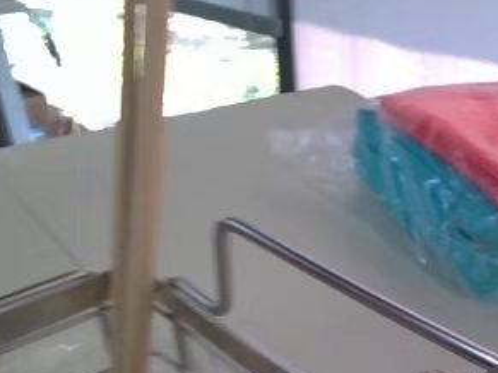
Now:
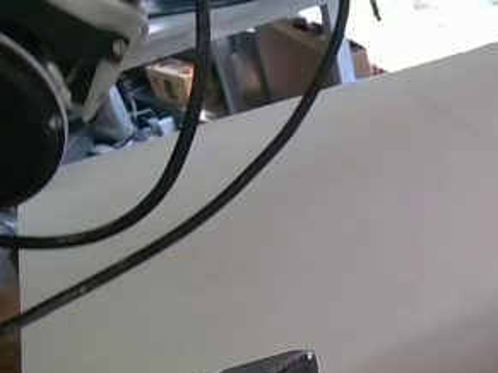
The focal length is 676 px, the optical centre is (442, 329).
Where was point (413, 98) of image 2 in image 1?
[5, 191]
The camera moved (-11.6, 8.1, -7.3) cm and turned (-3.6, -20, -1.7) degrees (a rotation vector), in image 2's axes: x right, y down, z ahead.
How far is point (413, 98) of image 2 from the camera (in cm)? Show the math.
Same point in image 1: (5, 191)
Lens distortion: too large to triangulate
Estimated depth ≈ 69.2 cm
